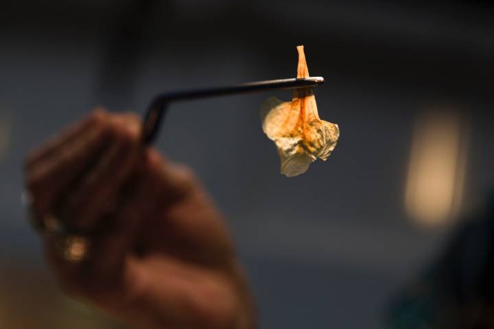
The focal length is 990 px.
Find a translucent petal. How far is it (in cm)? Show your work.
Position in the image: (298, 128)
Edge pixels: (298, 47), (303, 172)
Span in pixels = sqrt((303 - 298)^2 + (172 - 47)^2) = 125 px
True span ≈ 4.3 cm
Depth = focal length * true span / span in pixels = 990 * 4.3 / 125 = 34.1 cm
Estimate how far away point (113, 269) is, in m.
0.496
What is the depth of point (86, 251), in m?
0.493
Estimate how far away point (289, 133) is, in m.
0.343
